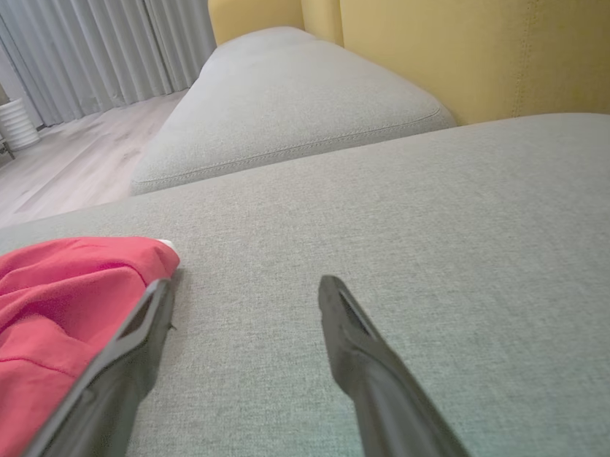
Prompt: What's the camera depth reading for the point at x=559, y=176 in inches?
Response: 11.5 in

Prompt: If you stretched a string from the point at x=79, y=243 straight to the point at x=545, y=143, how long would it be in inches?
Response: 15.0 in

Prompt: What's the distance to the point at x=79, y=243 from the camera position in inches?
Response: 8.0 in

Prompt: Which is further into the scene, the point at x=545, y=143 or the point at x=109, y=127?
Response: The point at x=109, y=127

